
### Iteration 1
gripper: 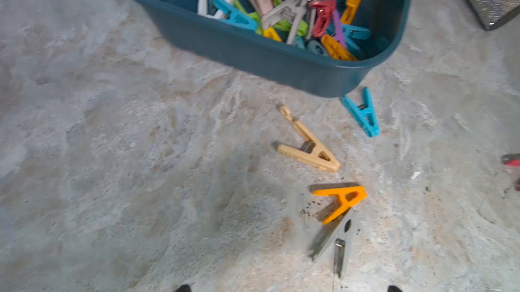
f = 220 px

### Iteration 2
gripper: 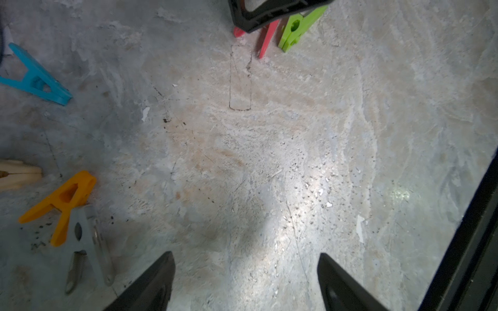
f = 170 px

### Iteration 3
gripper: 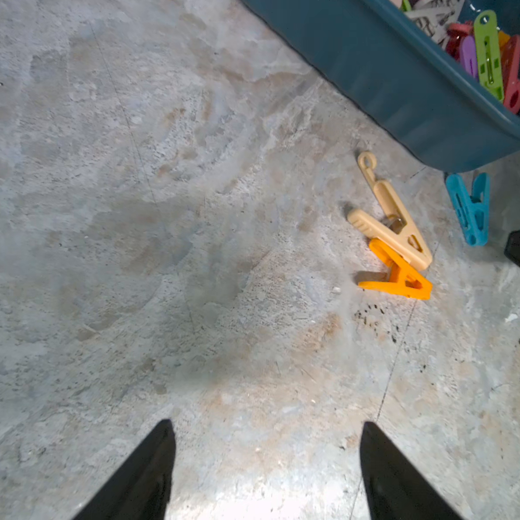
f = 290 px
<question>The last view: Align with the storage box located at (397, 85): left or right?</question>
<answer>right</answer>
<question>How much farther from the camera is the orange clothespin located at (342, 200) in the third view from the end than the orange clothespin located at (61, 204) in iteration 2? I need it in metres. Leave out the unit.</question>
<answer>0.08</answer>
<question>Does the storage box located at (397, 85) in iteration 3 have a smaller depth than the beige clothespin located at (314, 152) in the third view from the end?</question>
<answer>yes</answer>
